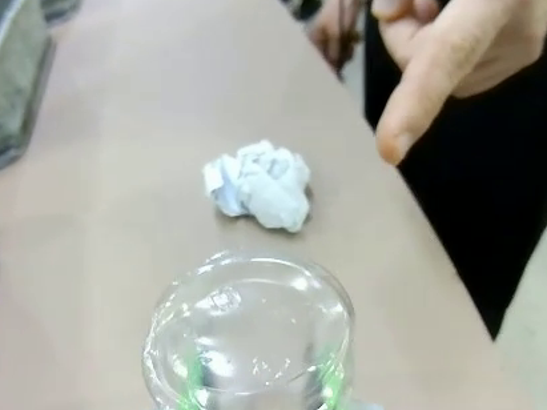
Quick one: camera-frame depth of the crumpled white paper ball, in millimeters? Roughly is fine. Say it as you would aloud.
two hundred sixty-eight millimetres
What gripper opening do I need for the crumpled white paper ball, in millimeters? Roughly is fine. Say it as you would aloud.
forty-three millimetres
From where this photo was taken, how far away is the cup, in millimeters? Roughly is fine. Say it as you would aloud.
one hundred five millimetres
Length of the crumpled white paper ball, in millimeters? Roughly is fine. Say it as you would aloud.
sixty-four millimetres
